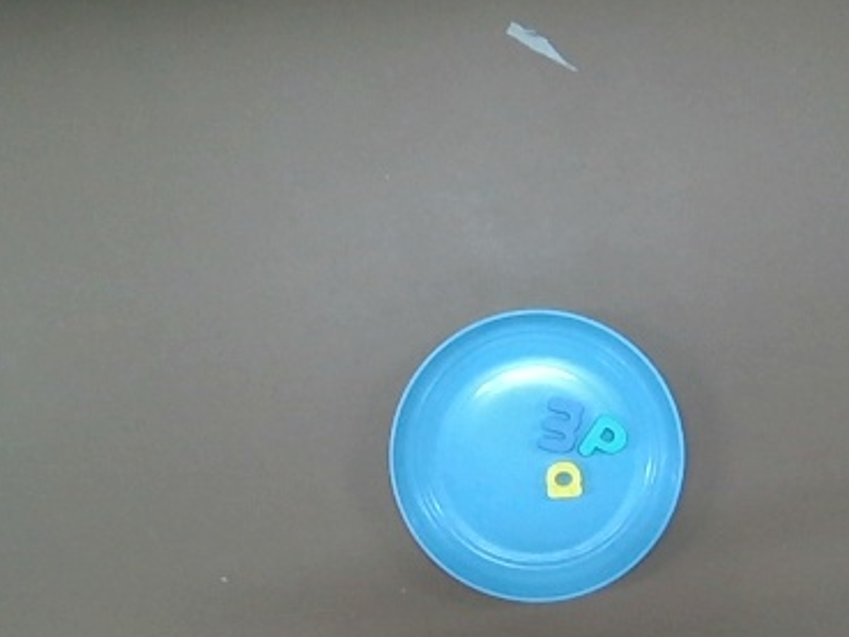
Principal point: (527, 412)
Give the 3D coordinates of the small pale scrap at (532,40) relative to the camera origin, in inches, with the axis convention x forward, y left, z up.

(23.9, -0.1, 10.0)

